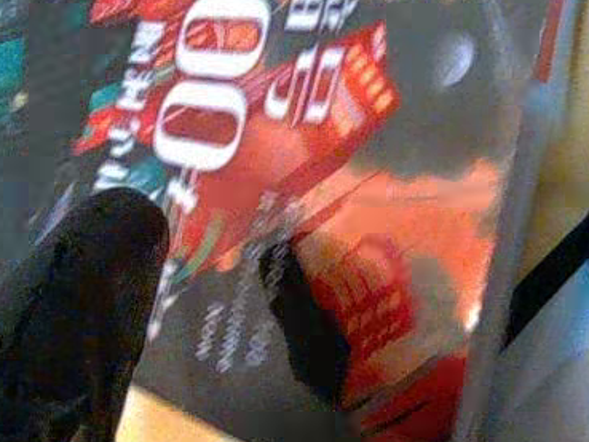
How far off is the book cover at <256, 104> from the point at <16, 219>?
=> 7.9 cm
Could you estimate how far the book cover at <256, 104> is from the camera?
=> 12.0 cm
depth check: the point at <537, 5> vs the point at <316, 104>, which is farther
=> the point at <316, 104>
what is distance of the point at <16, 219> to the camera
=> 16.4 cm
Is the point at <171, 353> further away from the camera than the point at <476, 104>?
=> yes
